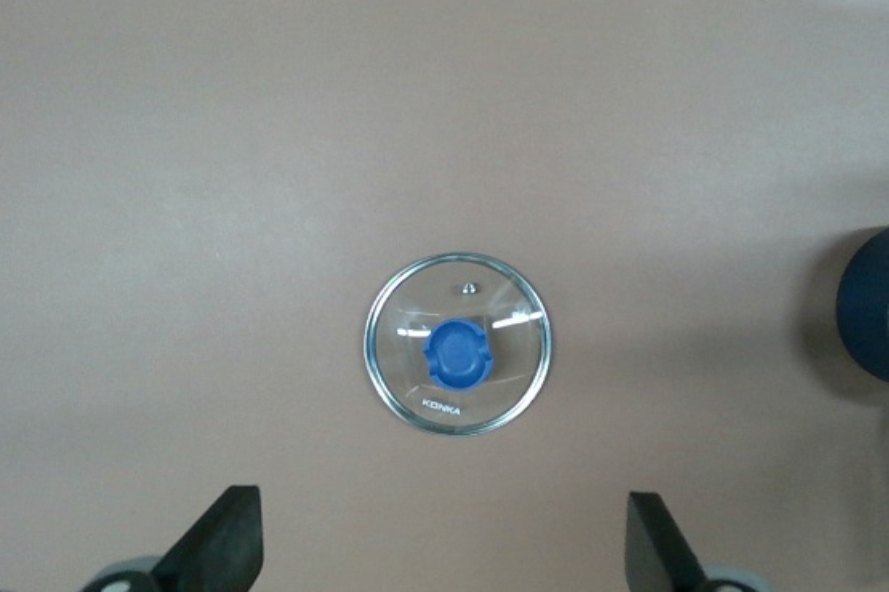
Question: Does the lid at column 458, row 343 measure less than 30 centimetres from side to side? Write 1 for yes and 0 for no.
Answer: 1

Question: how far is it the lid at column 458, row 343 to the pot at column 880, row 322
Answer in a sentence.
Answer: The lid at column 458, row 343 and the pot at column 880, row 322 are 36 centimetres apart.

